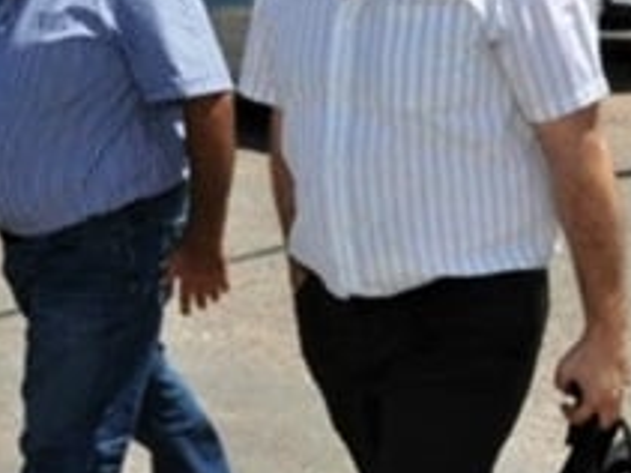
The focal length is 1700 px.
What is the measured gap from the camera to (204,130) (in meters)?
3.42

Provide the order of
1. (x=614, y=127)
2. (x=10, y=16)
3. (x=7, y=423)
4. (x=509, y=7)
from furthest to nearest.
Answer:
(x=614, y=127) → (x=7, y=423) → (x=10, y=16) → (x=509, y=7)

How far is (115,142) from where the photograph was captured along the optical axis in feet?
11.0

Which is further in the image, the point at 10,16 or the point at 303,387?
the point at 303,387

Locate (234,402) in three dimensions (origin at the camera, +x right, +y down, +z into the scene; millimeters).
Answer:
(-261, 535, 5469)

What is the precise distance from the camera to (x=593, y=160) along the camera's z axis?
2.56m

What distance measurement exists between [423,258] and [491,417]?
0.92 feet

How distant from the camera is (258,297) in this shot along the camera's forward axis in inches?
272

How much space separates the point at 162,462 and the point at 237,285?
3146mm

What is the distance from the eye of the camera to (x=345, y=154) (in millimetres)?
2643

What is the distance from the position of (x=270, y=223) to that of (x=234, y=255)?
2.40ft

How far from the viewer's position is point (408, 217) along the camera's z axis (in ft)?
8.60

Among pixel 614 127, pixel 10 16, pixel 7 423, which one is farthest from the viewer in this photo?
pixel 614 127

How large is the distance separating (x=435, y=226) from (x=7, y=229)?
1171mm

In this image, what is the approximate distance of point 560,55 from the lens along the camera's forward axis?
2.50 m

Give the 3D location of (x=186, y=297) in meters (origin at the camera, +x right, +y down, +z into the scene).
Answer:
(-0.26, 0.13, 3.48)

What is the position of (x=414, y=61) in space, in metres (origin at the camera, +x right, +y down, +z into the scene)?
(0.15, -0.26, 2.55)

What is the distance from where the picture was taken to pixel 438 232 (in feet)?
8.57

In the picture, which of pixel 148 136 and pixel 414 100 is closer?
pixel 414 100

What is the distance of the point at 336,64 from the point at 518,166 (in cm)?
32

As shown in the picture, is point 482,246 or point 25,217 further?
point 25,217

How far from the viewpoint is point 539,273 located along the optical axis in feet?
8.88

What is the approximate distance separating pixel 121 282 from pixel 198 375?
2410 mm
